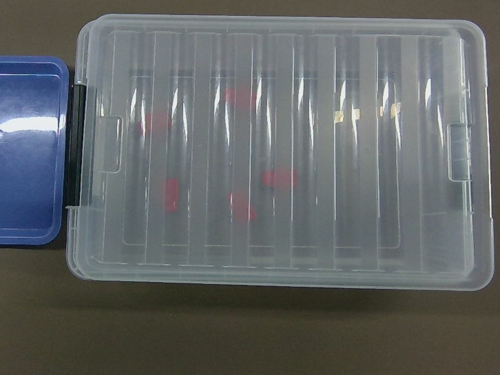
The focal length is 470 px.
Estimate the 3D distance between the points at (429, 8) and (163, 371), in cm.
81.8
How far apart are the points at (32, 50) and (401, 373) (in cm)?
87.8
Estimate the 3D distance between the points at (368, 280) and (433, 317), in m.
0.258
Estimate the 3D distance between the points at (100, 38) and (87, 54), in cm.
3.0
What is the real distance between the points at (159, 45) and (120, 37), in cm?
5.9
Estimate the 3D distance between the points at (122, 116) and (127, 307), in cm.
35.1
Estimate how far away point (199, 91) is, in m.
0.697
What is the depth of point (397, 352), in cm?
81.8
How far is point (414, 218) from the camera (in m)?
0.666
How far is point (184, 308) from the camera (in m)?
0.832
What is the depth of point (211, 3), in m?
0.889
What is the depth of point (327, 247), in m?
0.663
